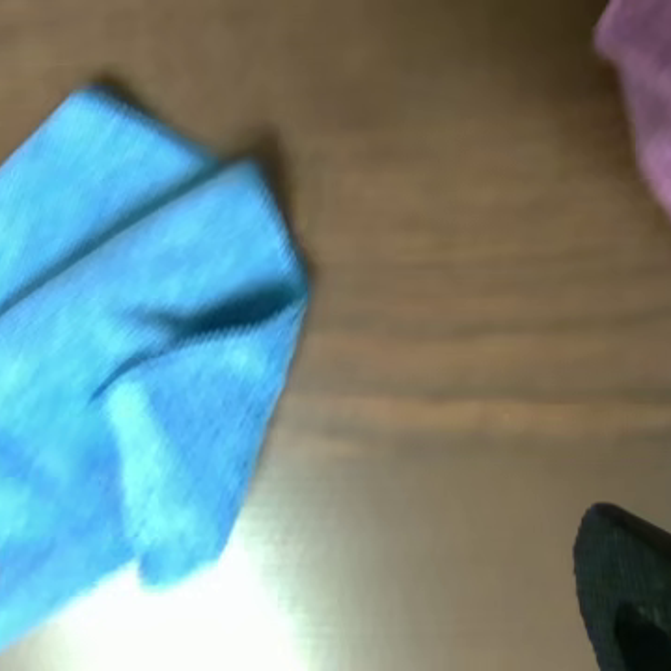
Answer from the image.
how much further does the gripper need to advance to be level with the blue cloth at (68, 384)
I need it in inches. A rough figure will do. Spell it out.
six inches
Exercise: find the lateral displacement from the fingertips to the blue cloth. I need it in inches. A rough figure will do. Spell it out.
three inches left
